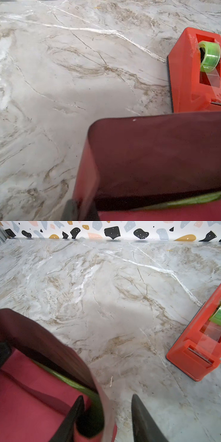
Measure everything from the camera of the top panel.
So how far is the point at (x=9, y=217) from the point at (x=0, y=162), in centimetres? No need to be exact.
6 cm
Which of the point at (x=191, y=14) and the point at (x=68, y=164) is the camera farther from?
the point at (x=191, y=14)
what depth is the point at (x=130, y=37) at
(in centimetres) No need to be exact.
40 cm
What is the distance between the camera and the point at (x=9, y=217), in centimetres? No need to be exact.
20 cm
